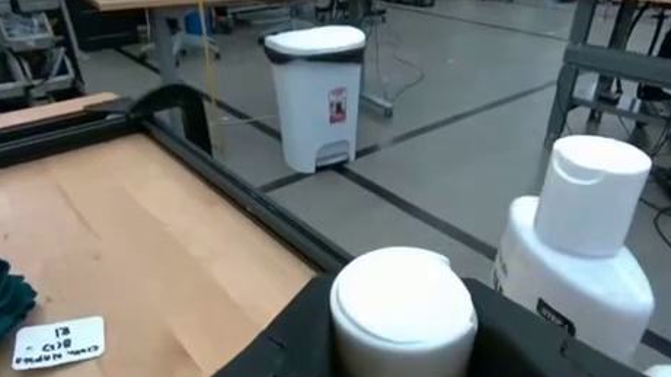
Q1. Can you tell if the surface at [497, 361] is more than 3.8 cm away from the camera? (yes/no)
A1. Yes

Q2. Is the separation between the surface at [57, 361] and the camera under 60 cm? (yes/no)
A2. Yes

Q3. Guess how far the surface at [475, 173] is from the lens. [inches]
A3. 88.7 in

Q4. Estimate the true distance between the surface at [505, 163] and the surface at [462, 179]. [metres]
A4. 0.312 m

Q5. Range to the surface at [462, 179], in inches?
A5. 86.5 in

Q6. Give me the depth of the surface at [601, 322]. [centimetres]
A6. 12.6 cm

